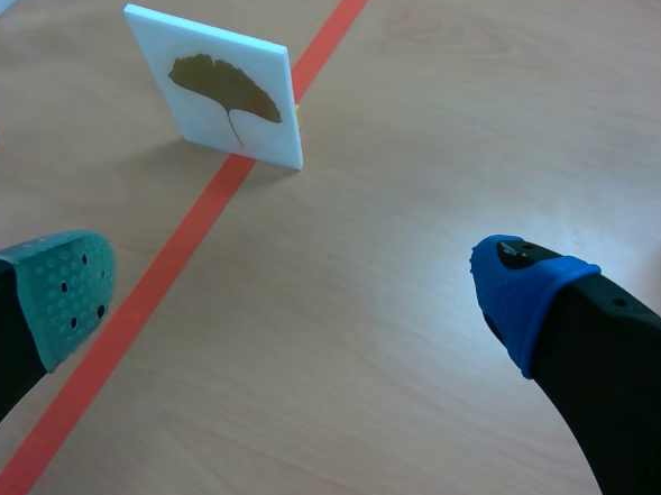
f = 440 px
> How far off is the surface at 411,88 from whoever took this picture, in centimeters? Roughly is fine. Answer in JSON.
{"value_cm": 32}
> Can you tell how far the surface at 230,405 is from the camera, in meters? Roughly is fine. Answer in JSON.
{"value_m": 0.25}
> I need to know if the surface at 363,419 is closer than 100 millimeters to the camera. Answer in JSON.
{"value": false}
